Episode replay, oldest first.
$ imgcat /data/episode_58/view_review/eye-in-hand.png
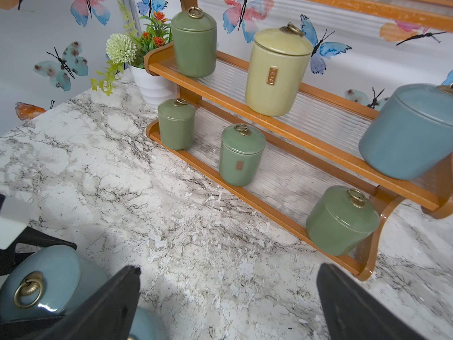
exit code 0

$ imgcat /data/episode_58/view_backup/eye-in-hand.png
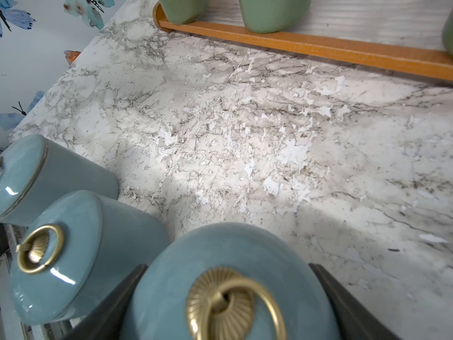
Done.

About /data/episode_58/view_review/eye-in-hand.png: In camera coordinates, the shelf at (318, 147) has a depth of 0.257 meters.
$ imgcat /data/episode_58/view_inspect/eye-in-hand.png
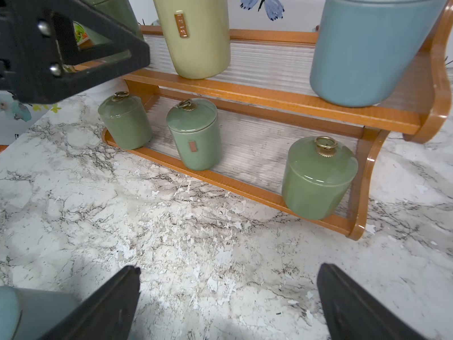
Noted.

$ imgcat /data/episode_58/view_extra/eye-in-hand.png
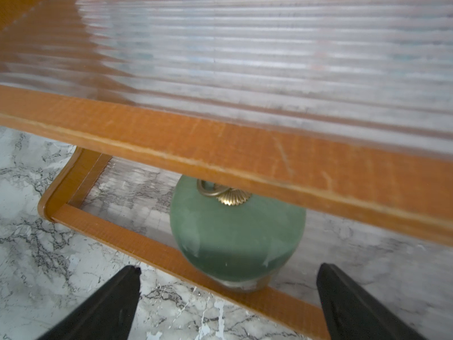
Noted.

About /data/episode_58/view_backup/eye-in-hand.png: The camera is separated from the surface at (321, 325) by 0.063 meters.
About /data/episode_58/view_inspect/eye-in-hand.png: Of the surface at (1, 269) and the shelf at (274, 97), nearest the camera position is the shelf at (274, 97).
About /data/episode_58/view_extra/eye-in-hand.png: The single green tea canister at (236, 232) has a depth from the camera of 0.096 meters.
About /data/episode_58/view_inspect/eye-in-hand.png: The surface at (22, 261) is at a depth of 0.309 meters.
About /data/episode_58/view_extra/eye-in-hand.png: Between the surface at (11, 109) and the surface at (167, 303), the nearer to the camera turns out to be the surface at (11, 109).
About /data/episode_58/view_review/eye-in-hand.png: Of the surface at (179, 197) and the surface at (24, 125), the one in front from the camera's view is the surface at (179, 197).
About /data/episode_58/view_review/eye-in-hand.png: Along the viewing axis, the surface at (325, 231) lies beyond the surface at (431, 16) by 0.117 meters.
